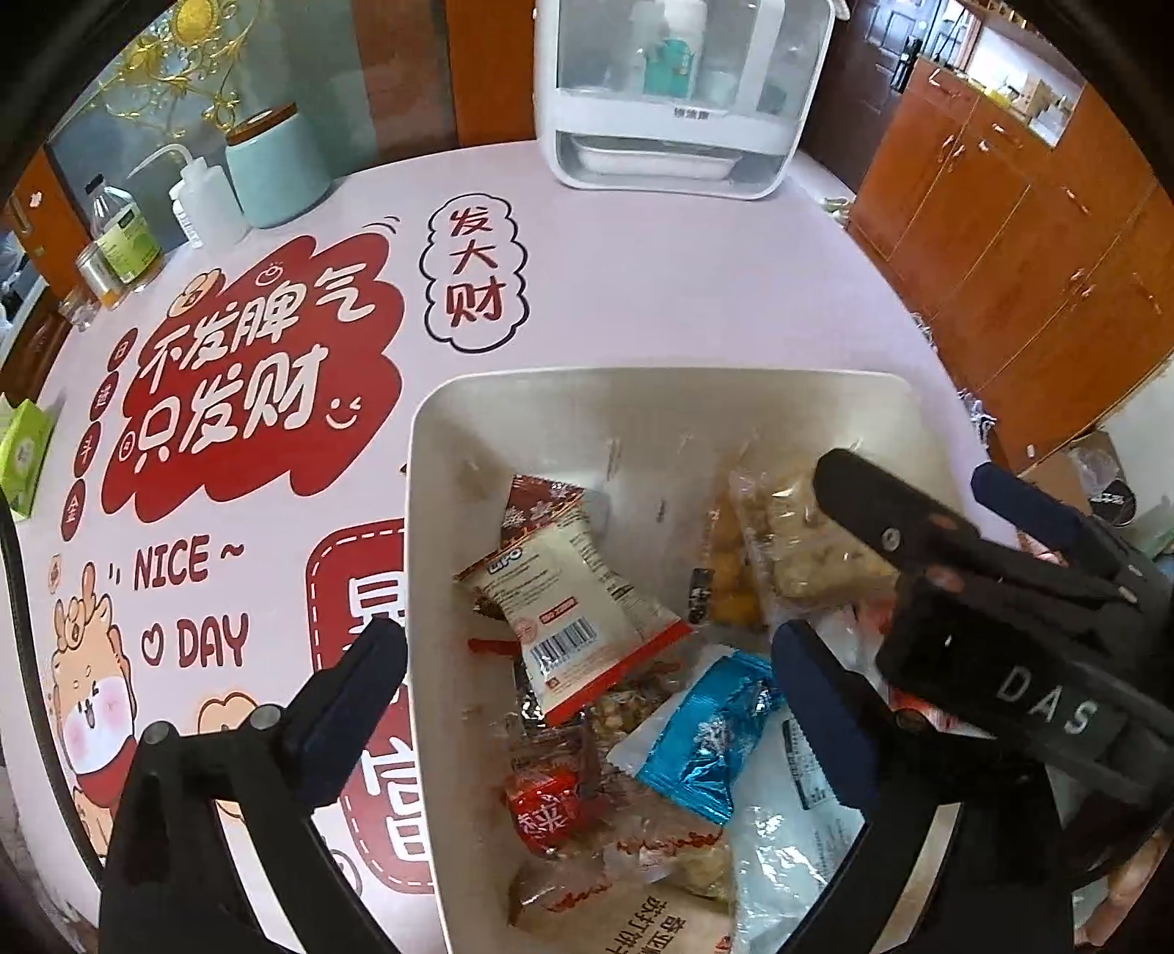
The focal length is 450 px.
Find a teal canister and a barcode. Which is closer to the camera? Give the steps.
Teal canister: pixel (295, 177), depth ≈ 31.1 cm
Barcode: pixel (577, 634), depth ≈ 17.1 cm
Compare the depths: 17.1 < 31.1
Closer: barcode
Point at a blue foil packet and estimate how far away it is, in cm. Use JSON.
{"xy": [698, 753], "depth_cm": 13.0}
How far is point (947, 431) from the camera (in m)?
0.278
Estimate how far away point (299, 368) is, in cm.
26.9
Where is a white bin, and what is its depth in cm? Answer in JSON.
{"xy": [642, 435], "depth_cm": 21.2}
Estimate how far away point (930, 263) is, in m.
1.171
